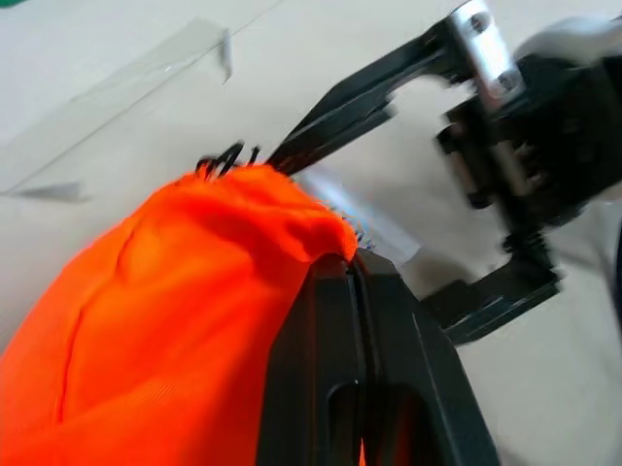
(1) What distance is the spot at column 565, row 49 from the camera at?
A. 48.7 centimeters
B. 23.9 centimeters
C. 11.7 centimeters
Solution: C.
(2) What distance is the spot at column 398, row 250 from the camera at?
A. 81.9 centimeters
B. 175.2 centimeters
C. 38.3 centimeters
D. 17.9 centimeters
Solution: D.
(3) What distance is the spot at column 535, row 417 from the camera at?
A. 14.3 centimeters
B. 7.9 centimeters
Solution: A.
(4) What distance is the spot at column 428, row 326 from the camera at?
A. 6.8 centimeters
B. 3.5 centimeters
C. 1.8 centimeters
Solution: A.
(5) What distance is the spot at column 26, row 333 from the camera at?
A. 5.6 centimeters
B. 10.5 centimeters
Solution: B.
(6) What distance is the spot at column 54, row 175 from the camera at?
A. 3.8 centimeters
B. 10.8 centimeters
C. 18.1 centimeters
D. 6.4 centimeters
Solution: C.
